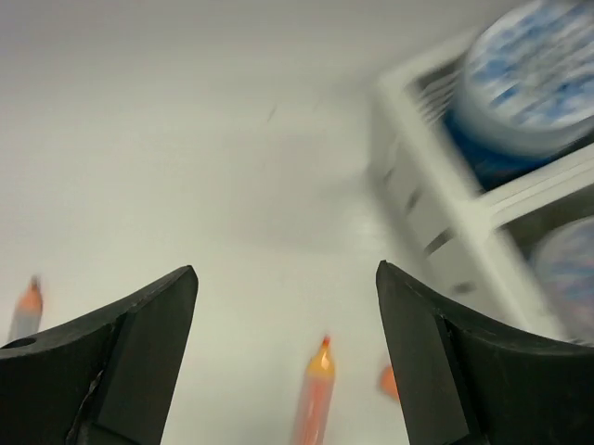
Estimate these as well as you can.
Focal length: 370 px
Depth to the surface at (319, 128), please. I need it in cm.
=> I'd estimate 34.4 centimetres.
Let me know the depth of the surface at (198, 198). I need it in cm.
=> The camera is 35.0 centimetres from the surface at (198, 198).
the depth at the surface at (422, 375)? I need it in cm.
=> That's 9.7 centimetres.
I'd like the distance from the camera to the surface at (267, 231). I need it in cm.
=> It's roughly 33.1 centimetres from the lens.
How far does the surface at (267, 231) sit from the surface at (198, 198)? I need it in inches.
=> They're about 3.0 inches apart.
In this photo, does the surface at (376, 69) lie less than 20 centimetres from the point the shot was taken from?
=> no
